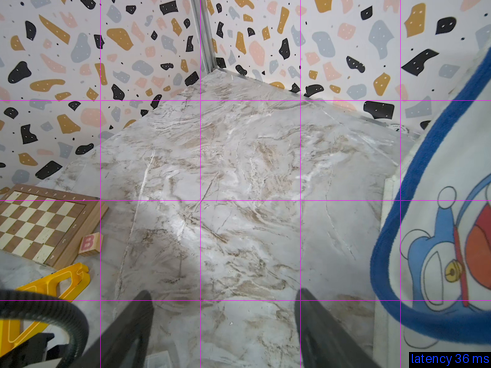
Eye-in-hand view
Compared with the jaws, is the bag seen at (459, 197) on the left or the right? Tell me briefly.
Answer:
right
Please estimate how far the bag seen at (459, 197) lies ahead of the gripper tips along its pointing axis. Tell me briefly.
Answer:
Still 0.099 m.
